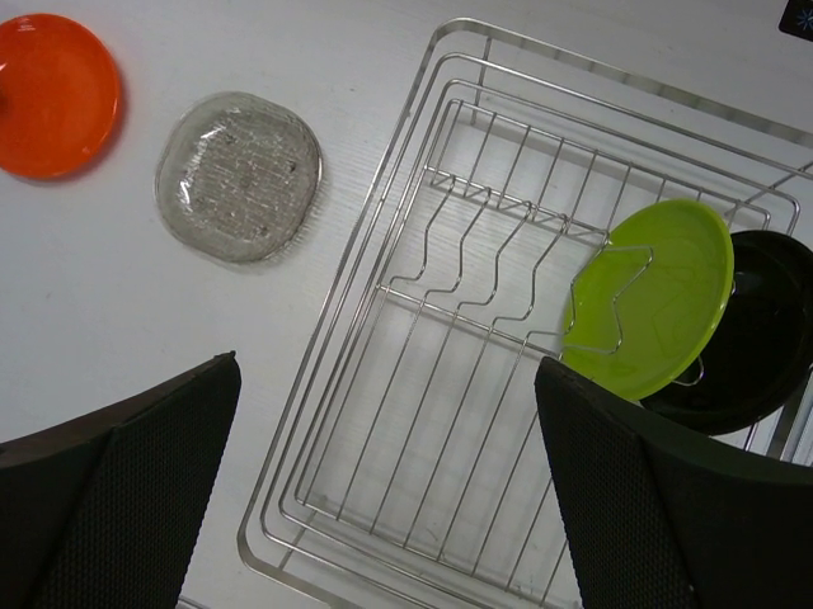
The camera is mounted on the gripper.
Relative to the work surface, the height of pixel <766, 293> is 10.4 cm.
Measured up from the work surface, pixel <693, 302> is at 12.1 cm.
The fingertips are 28.8 cm off the work surface.
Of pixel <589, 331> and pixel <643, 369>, pixel <643, 369> is higher.
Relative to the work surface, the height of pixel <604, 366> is 7.7 cm.
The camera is 43.7 cm above the work surface.
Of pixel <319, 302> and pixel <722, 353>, pixel <319, 302> is lower.
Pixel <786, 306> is 11.8 cm above the work surface.
